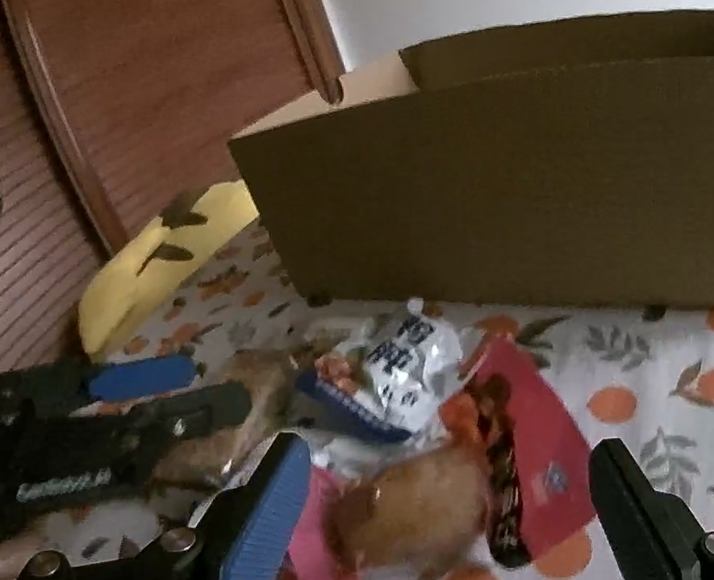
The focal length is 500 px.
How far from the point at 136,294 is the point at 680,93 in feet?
2.180

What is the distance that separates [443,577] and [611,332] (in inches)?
5.48

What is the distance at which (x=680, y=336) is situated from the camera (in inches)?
7.58

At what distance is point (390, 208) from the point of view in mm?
258

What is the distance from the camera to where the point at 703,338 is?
185mm

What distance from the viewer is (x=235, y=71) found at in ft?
3.300

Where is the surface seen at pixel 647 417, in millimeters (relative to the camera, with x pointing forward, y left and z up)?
(167, -114, -51)

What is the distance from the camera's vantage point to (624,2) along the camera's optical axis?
4.798ft

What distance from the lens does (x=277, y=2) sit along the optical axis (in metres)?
1.093

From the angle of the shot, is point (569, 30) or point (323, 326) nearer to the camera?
point (323, 326)

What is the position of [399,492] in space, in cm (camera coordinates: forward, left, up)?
(14.9, -1.2, -6.5)

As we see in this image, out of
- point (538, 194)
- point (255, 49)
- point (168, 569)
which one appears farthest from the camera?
point (255, 49)

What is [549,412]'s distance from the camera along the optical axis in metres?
0.145

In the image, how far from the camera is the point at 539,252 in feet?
0.750

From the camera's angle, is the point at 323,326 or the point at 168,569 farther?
the point at 323,326

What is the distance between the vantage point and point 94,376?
0.732 feet

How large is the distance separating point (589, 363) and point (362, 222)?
14.2 cm

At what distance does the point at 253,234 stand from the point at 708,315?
424 millimetres

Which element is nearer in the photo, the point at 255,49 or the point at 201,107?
the point at 201,107

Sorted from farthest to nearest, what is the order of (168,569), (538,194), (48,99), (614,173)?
1. (48,99)
2. (538,194)
3. (614,173)
4. (168,569)

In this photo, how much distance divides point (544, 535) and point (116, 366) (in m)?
0.208

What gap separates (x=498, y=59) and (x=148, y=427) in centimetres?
39.4

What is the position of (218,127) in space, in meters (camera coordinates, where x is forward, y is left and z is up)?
(0.978, 0.300, 0.336)
